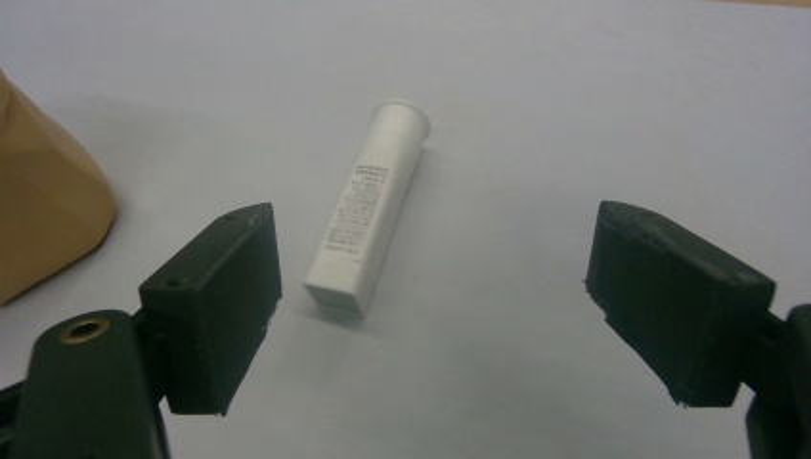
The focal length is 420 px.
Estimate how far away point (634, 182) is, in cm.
17.6
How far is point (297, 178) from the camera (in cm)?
19.0
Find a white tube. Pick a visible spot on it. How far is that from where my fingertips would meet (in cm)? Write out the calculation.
Where the fingertips would meet: pixel (437, 253), depth ≈ 11.2 cm
White tube: pixel (345, 270), depth ≈ 13.8 cm
Ahead = object depth - fingertip depth = 13.8 - 11.2 = 2.6 cm
Right of the fingertips ≈ -2.9 cm
Down from the fingertips ≈ 0.7 cm
Distance = √(ahead² + right² + down²) = √(2.6² + (-2.9)² + 0.7²) = 4.0 cm
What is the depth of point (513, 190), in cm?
17.8
